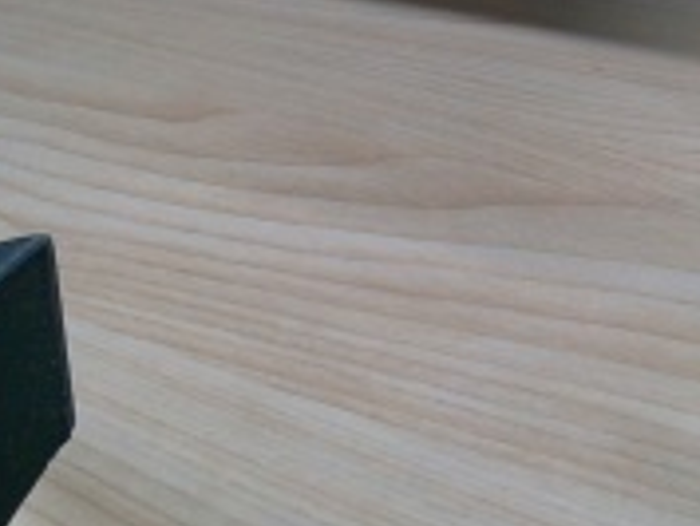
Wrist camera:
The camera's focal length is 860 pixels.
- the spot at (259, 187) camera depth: 27 centimeters
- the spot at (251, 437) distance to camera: 19 centimeters
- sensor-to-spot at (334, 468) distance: 18 centimeters
